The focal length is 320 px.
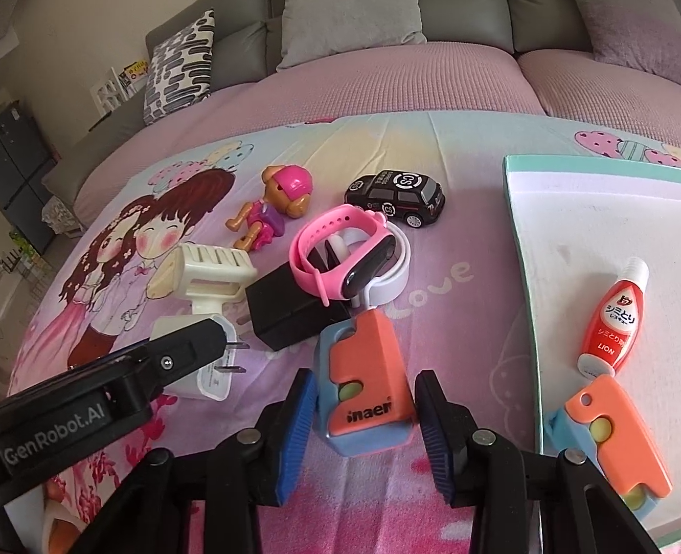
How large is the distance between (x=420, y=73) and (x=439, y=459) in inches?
21.25

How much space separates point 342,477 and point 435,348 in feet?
0.255

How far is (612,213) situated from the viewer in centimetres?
15.4

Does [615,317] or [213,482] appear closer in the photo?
[213,482]

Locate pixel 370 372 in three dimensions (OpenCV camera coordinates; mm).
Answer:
(11, 35, 112)

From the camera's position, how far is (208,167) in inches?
14.88

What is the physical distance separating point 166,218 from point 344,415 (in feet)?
1.059

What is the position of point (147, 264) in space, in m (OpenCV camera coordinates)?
(-0.205, -0.016, 0.289)

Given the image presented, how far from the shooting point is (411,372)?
14.5 cm

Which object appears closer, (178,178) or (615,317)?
(615,317)

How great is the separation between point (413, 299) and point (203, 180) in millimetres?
309

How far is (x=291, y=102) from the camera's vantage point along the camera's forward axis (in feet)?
1.606

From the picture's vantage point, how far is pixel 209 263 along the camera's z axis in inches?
7.08

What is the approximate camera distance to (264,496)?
0.062 metres

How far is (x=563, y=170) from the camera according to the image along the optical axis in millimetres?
167

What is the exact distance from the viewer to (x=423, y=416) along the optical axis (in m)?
0.096

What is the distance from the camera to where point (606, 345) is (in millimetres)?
98

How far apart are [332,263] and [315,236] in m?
0.019

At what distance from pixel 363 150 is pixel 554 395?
257mm

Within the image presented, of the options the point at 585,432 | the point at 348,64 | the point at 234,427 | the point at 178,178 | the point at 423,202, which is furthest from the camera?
the point at 348,64

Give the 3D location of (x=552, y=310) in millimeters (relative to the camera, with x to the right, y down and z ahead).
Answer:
(110, 16, 136)

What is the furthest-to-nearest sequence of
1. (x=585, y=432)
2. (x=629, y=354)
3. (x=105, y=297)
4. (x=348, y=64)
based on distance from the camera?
1. (x=348, y=64)
2. (x=105, y=297)
3. (x=629, y=354)
4. (x=585, y=432)

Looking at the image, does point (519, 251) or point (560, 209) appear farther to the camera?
point (560, 209)
